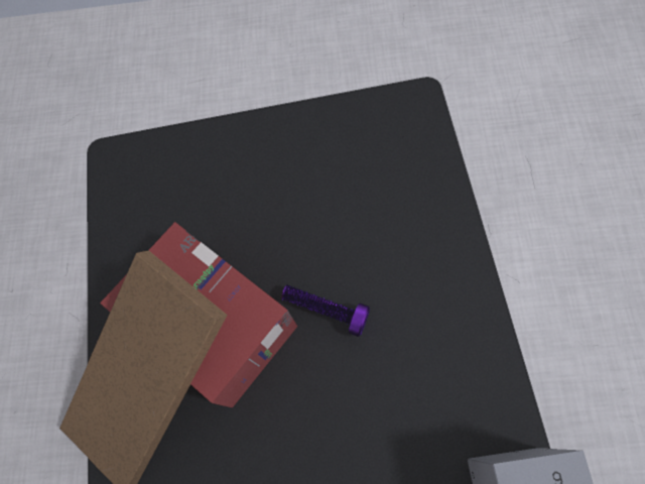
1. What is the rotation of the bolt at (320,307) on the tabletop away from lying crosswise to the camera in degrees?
22
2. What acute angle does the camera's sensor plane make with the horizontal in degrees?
21
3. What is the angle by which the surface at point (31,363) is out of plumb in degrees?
90
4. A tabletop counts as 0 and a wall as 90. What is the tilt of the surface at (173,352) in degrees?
34
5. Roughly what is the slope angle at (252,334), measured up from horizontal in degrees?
0
